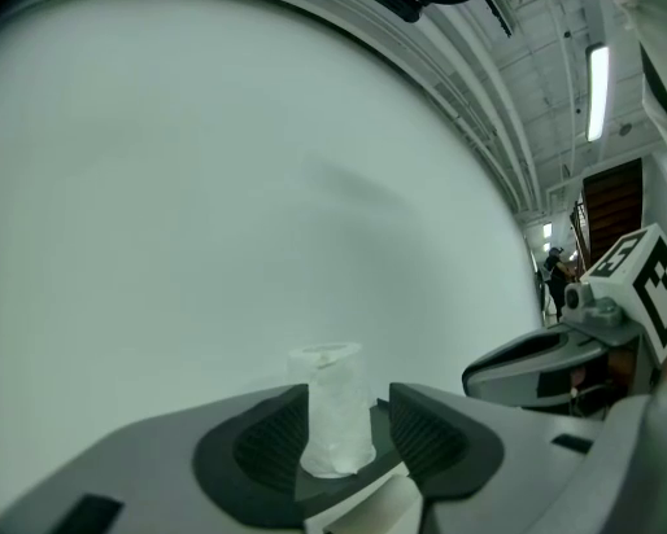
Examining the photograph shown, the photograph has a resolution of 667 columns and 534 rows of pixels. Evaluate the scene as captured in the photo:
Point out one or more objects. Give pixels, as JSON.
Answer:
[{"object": "roll", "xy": [334, 403]}]

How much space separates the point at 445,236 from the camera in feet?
1.606

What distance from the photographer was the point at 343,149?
34.9cm

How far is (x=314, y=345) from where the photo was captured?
21.0 cm

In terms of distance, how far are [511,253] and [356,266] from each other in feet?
5.690

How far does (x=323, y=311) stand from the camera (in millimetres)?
229

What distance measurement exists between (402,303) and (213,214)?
11.65 inches

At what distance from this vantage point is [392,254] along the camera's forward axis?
0.332 metres

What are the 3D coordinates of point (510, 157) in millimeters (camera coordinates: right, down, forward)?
(1654, -1117, 1359)

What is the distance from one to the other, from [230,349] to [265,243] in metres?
0.118

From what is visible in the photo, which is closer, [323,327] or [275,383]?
[275,383]

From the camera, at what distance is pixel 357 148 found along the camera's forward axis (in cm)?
37.8

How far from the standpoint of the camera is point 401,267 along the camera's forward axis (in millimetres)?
337

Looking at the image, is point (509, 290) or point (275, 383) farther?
point (509, 290)

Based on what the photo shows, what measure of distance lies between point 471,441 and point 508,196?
3535 mm

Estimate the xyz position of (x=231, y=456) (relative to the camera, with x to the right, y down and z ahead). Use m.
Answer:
(-0.033, 0.057, 0.040)

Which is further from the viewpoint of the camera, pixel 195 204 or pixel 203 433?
pixel 195 204

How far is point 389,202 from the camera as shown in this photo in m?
0.377
